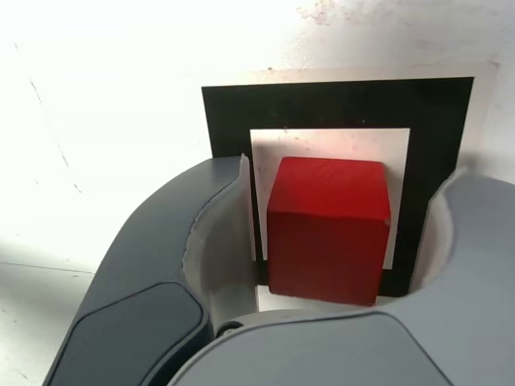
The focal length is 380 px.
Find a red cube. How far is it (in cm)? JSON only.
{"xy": [328, 210], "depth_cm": 12.5}
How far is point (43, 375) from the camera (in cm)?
32.4
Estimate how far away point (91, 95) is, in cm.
16.5
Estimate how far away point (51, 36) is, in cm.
15.5
